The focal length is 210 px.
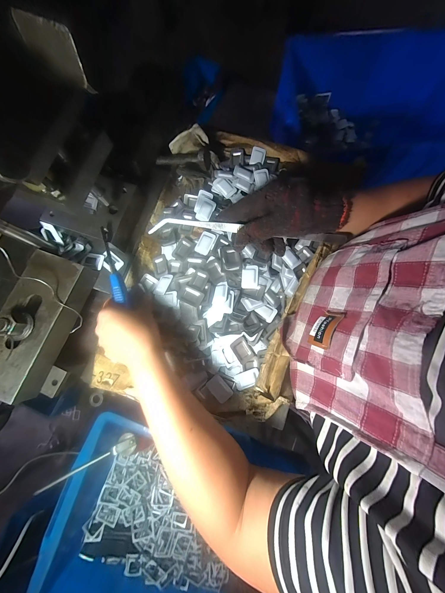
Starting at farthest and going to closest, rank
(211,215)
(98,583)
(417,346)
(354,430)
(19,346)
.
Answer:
(98,583) → (211,215) → (19,346) → (354,430) → (417,346)

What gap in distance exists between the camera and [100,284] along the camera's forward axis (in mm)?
342

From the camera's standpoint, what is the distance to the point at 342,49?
52.6 cm

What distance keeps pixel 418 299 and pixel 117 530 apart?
2.312ft

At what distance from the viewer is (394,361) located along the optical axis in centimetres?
16.7

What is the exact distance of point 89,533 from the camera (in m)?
0.449

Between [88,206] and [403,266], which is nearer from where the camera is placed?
[403,266]

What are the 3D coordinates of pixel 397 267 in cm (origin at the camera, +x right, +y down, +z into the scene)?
(16.9, -2.8, 20.2)

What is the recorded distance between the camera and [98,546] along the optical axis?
44.4cm

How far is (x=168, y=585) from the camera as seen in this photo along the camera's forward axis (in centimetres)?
44.5

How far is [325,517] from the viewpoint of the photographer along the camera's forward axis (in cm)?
16.3

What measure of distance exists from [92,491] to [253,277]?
2.073 feet

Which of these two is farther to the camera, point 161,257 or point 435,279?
point 161,257

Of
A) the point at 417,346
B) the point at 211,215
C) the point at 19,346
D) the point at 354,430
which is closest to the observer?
the point at 417,346

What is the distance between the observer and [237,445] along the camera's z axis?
0.857 ft

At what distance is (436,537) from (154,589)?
62.1 centimetres

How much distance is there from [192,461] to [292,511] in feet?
0.323

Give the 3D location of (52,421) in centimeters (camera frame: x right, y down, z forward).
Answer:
(-92.8, 68.2, 113.6)

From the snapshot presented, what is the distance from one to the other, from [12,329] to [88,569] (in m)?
0.540

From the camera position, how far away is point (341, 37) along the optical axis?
20.04 inches

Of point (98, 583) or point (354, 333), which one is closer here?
point (354, 333)

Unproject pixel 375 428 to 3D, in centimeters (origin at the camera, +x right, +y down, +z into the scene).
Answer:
(12.6, 10.9, 17.2)

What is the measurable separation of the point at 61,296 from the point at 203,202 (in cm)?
26.6
